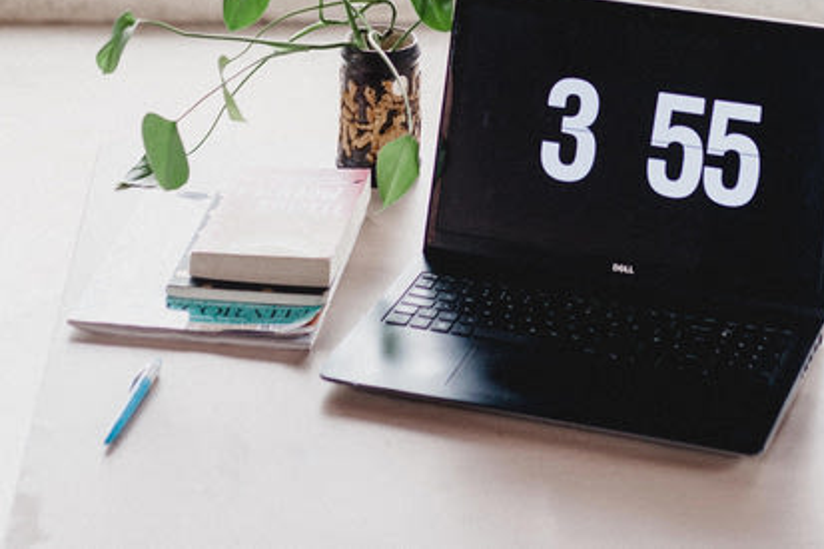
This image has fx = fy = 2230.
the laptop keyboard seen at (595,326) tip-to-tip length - 0.3 m
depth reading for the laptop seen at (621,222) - 1.9 m
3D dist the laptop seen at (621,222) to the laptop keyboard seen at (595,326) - 0.1 m
